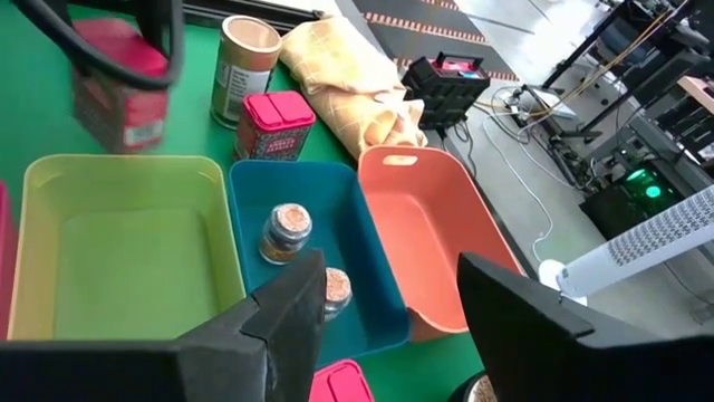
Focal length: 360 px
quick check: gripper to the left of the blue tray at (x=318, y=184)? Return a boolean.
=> False
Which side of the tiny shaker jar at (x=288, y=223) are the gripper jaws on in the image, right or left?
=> Right
